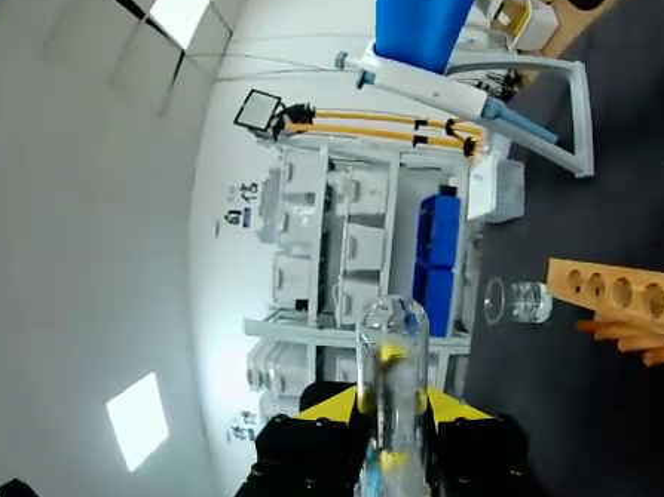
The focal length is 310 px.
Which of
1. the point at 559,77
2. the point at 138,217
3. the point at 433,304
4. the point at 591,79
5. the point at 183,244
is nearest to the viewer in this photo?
the point at 591,79

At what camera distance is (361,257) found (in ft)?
5.776

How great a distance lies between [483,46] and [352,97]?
48.45 inches

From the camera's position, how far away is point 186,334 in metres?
2.581

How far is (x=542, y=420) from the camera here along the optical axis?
305 mm

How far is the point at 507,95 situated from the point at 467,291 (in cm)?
164.7

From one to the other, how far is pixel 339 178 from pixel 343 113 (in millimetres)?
571

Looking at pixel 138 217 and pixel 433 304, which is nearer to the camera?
pixel 433 304

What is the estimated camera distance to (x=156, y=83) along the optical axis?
1.789 metres

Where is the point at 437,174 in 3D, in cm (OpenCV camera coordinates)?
(78.0, -57.8, 224.4)

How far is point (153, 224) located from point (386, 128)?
74.18 inches

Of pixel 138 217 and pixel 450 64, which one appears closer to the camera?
pixel 450 64

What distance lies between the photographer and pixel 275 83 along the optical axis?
2.443 m

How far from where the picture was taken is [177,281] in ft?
8.093

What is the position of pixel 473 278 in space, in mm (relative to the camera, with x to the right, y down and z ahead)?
(965, 197, 1995)

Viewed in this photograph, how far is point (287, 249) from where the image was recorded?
199.0cm

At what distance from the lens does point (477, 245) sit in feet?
6.570

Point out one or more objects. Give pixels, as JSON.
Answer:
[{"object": "small glass beaker", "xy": [514, 303]}, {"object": "test tube", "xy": [391, 450]}]
